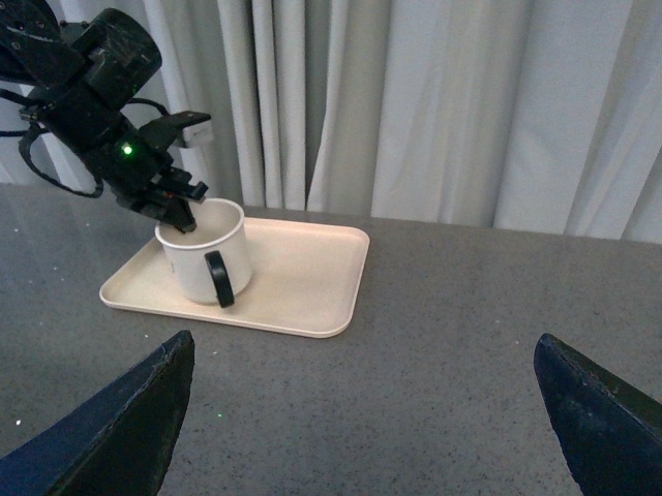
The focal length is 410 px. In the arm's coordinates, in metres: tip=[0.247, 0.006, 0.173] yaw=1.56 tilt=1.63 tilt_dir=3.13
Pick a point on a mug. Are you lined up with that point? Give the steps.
Mug: at (208, 257)
Spot straight below the gripper: below the picture
Gap right in the picture ≈ -0.139 m
Gap up in the picture ≈ 0.298 m
Picture right, in the arm's axes = (cos(yaw), sin(yaw)) = (cos(1.56), sin(1.56)) = (0.011, 1.000)
Picture up, in the arm's axes = (-sin(yaw), cos(yaw)) = (-1.000, 0.011)
Move = gap right · picture right + gap up · picture up = -0.139 · (0.011, 1.000) + 0.298 · (-1.000, 0.011) = (-0.300, -0.136) m
Goal = tip + move = (0.247, 0.006) + (-0.300, -0.136) = (-0.053, -0.130) m
Length of the move = √((-0.300)² + (-0.136)²) = 0.329 m
Lined up (within 0.02 m)? 0.329 ≥ 0.02, so no
